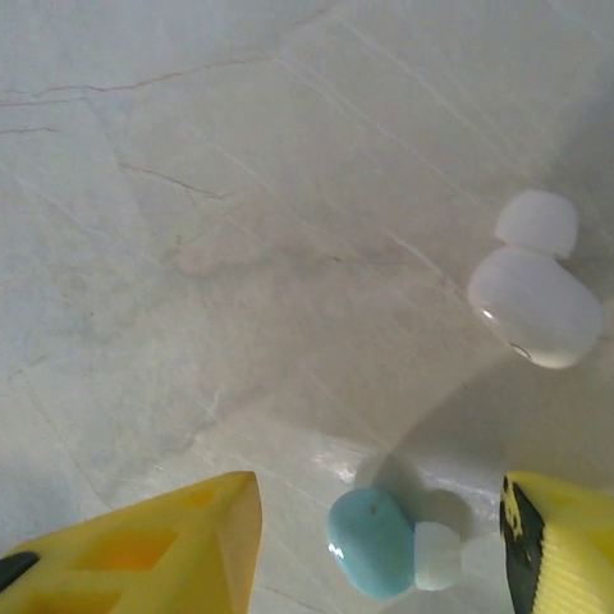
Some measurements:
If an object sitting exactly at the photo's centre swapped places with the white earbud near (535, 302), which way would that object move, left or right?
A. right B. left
A
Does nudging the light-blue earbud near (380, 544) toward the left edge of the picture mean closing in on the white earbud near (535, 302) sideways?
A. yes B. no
B
